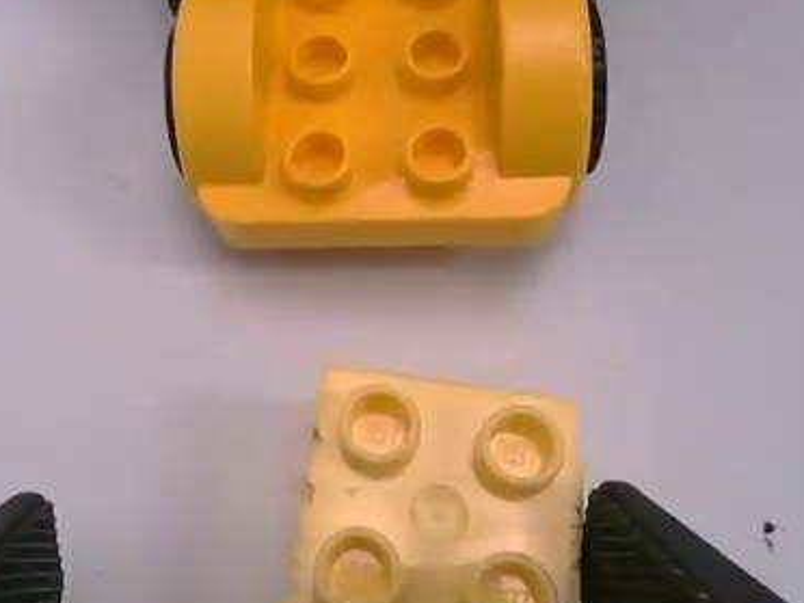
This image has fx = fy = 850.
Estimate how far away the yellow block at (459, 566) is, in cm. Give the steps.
Real size ≈ 3.1 cm
Edges: (294, 552), (576, 577)
Size in pixels = √((576 - 294)² + (577 - 552)²) = 283 px
Depth = focal length · real size / size in pixels = 850 · 3.1 / 283 = 9.3 cm
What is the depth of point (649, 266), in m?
0.131
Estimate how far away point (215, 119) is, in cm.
11.5
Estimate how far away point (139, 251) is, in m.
0.137
